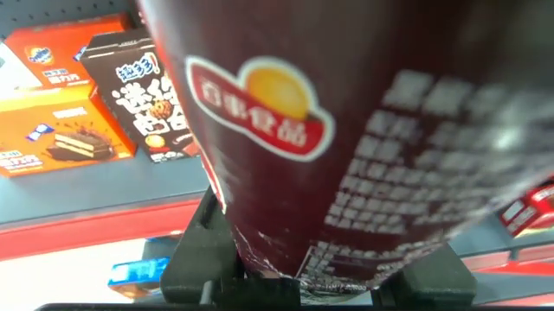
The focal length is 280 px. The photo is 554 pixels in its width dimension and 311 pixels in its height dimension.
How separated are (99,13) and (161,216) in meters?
0.32

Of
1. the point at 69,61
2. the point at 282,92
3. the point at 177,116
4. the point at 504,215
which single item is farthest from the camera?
the point at 504,215

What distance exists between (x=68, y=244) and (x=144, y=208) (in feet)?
0.34

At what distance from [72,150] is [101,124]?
0.07 m

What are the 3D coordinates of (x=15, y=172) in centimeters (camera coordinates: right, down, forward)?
(-32.7, 1.9, 36.4)

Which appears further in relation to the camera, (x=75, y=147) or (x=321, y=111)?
(x=75, y=147)

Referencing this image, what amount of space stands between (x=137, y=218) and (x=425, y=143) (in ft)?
1.14

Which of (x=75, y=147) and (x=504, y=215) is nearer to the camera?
(x=75, y=147)

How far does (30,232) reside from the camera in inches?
12.61

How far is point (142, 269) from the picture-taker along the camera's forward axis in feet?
1.92

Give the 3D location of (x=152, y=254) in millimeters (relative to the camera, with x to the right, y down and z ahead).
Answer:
(-284, 227, 674)

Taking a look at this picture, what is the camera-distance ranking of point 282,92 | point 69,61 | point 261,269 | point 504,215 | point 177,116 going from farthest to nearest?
point 504,215 → point 69,61 → point 177,116 → point 261,269 → point 282,92

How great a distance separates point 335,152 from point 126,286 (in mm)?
681

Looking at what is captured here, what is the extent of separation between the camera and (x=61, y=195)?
34.3 cm

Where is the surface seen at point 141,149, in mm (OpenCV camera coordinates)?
(-171, -10, 371)

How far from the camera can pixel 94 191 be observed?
342mm

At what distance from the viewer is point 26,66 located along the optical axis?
432 mm

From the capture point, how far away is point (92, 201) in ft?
1.09

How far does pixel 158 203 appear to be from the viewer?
32.5cm

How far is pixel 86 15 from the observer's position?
0.42 m

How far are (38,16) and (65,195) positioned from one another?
27.6cm

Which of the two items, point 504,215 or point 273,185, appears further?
point 504,215

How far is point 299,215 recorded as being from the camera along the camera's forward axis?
49 millimetres
